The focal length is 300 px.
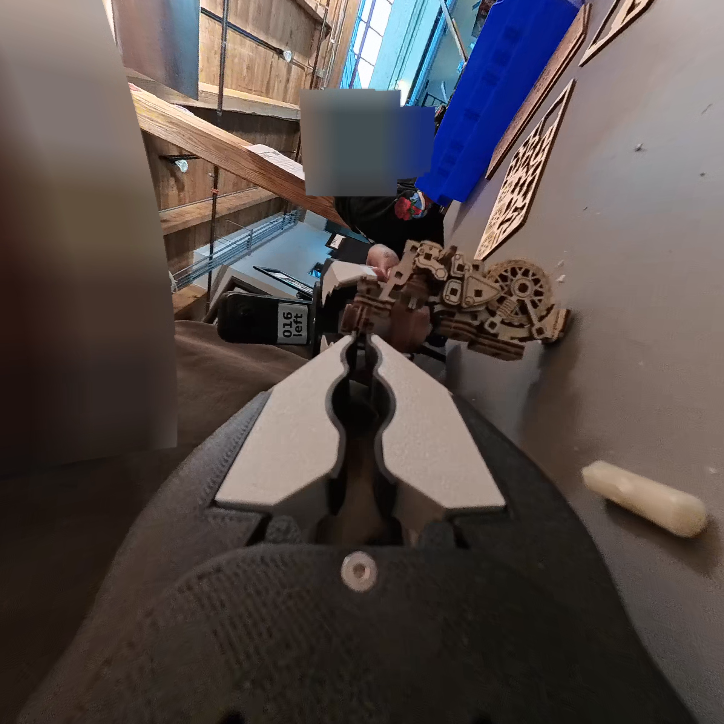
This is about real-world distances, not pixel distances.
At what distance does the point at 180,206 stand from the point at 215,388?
455.0 centimetres

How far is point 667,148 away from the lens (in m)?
0.132

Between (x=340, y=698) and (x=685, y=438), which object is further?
(x=685, y=438)

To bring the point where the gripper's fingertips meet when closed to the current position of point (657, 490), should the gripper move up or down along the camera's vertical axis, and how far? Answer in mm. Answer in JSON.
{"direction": "down", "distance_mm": 46}

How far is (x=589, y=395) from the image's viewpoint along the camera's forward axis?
0.115 metres

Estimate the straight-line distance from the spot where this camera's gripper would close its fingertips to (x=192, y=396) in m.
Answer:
0.183

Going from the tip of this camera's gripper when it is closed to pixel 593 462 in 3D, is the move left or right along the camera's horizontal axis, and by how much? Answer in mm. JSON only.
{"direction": "right", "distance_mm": 74}

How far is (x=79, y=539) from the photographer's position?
0.167 m

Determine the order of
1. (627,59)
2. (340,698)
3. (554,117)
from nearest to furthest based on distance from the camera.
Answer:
(340,698) < (627,59) < (554,117)

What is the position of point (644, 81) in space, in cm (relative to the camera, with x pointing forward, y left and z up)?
(17.3, -16.1, 16.0)

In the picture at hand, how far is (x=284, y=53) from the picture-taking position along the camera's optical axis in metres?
4.174

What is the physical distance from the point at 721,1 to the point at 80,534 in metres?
0.416

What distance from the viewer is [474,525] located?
60 millimetres

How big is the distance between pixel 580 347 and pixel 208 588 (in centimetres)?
15.0

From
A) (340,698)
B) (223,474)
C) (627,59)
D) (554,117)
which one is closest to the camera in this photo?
(340,698)

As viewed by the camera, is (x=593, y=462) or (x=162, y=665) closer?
(x=162, y=665)

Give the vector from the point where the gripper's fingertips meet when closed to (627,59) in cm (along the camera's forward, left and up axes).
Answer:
(5.1, -17.8, 18.8)

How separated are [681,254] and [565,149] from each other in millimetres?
193

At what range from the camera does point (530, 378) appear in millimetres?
155

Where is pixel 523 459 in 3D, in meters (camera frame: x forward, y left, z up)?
(0.074, -0.039, -0.024)

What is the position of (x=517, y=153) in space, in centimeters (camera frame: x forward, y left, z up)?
(36.0, -18.5, 24.8)

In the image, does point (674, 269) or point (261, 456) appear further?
point (674, 269)

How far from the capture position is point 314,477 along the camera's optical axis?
69 millimetres

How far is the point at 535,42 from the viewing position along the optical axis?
15.19 inches

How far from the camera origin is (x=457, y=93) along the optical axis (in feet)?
1.472

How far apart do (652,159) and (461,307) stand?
11.1 centimetres

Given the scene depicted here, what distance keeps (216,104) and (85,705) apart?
4455mm
